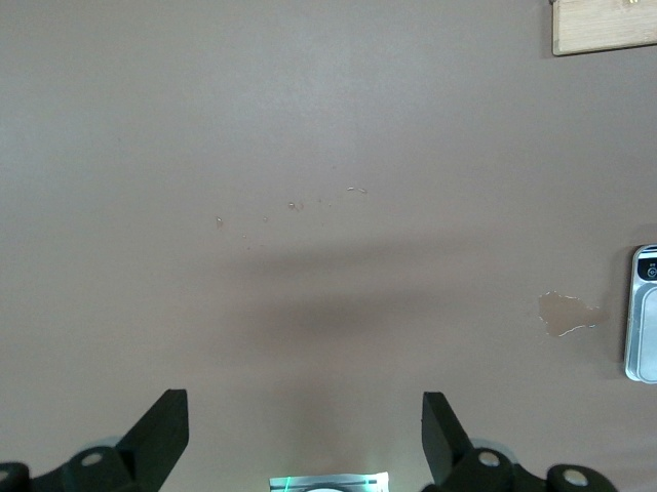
Am I right that point [196, 397] is closer to the camera than point [508, 175], or not?
Answer: Nope.
